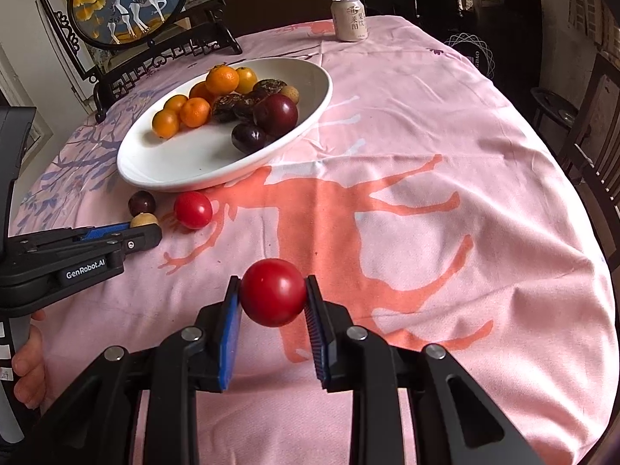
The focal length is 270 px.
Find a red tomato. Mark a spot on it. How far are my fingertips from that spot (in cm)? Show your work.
Where the fingertips would meet: pixel (277, 289), depth ~ 12.9 cm
Red tomato: pixel (272, 286), depth ~ 10.1 cm
Ahead = object depth - fingertip depth = 10.1 - 12.9 = -2.8 cm
Right of the fingertips ~ -0.2 cm
Down from the fingertips ~ -0.9 cm
Distance = sqrt(ahead**2 + right**2 + down**2) = sqrt((-2.8)**2 + (-0.2)**2 + (-0.9)**2) = 2.9 cm
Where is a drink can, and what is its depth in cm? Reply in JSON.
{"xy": [346, 9], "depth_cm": 35.8}
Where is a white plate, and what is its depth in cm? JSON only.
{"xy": [200, 158], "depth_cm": 25.5}
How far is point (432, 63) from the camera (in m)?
0.28
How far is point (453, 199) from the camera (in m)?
0.15
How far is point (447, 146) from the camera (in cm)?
18.6
